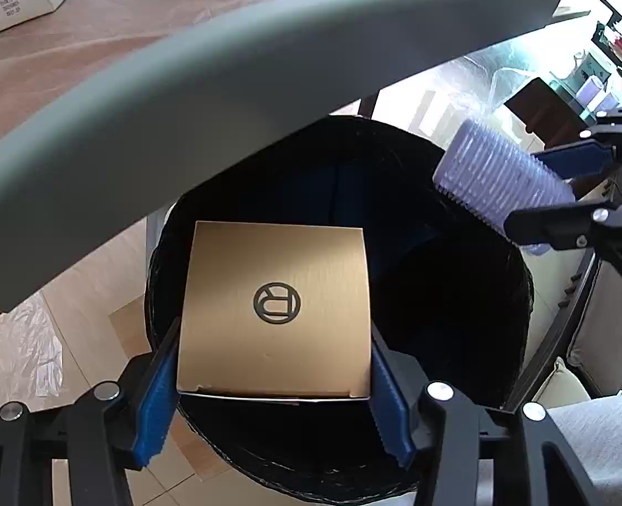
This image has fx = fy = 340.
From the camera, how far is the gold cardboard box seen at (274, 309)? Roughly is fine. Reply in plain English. Approximately 10 cm.
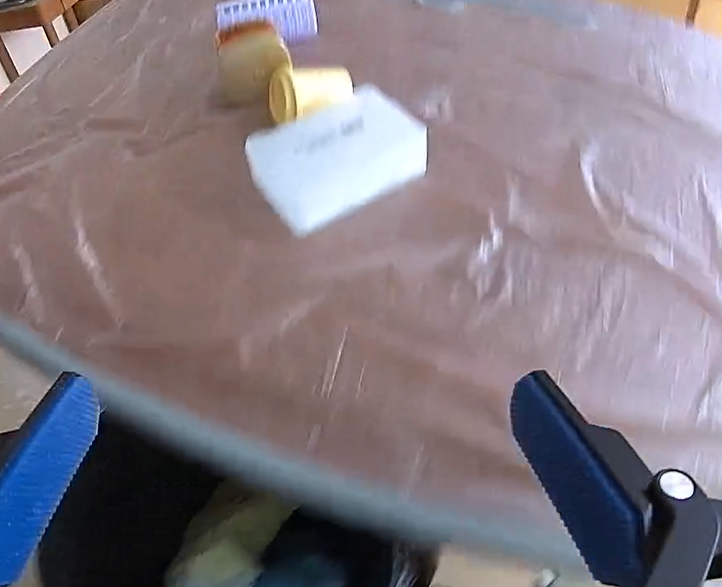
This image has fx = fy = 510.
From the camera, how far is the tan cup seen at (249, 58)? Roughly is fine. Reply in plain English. Approximately 28 cm.
